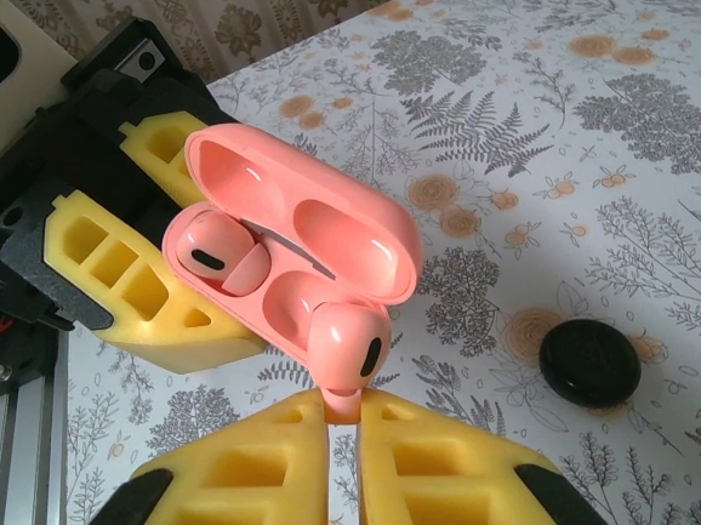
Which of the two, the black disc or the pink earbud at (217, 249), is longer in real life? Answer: black disc
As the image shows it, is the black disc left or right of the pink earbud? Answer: right
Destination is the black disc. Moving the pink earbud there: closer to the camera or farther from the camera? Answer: farther
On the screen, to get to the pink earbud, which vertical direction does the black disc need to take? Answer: up
